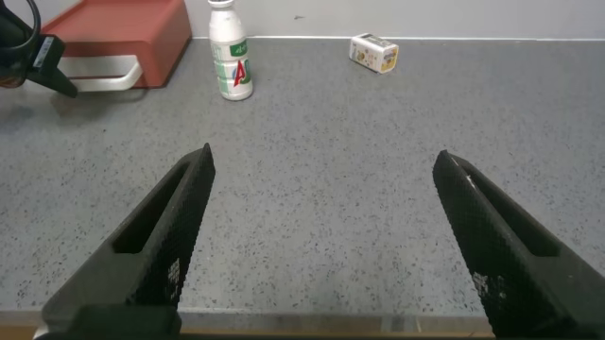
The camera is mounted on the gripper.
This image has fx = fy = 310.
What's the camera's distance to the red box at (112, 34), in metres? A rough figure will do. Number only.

0.49

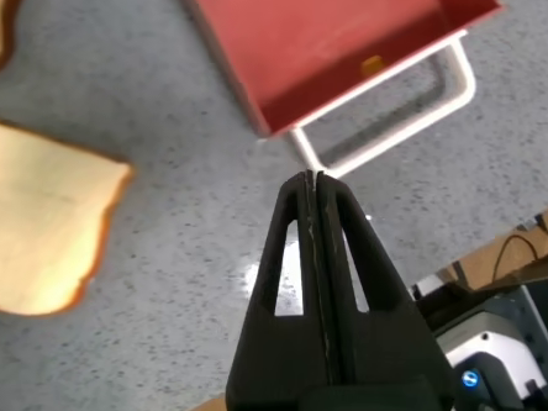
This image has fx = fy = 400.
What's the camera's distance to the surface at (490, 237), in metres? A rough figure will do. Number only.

0.36

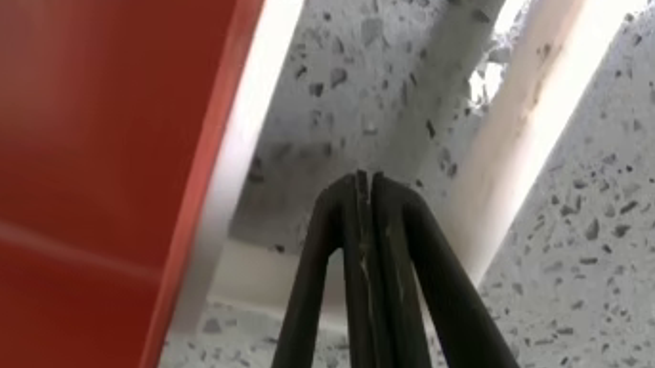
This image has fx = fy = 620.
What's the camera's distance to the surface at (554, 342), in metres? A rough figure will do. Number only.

0.16

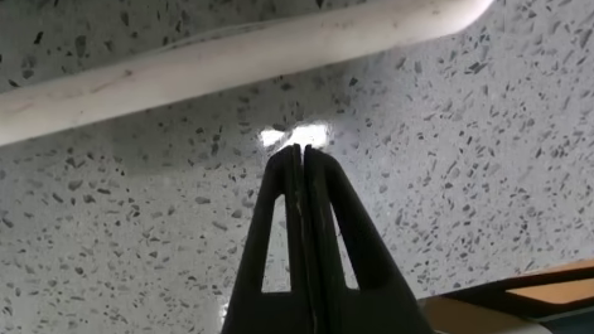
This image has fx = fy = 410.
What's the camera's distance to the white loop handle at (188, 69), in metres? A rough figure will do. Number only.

0.09

